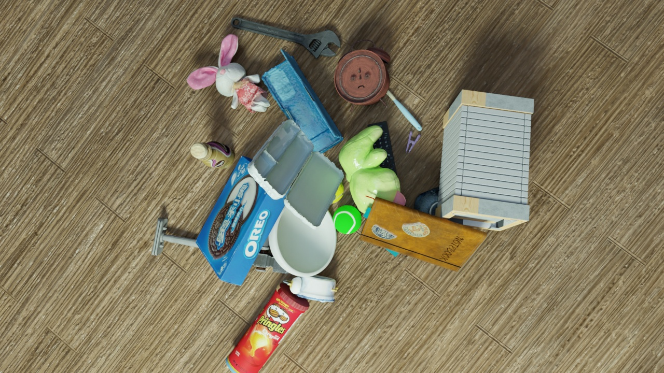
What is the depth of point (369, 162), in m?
0.983
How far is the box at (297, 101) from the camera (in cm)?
106.9
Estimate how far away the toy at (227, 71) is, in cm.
110.1
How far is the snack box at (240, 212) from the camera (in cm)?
104.5
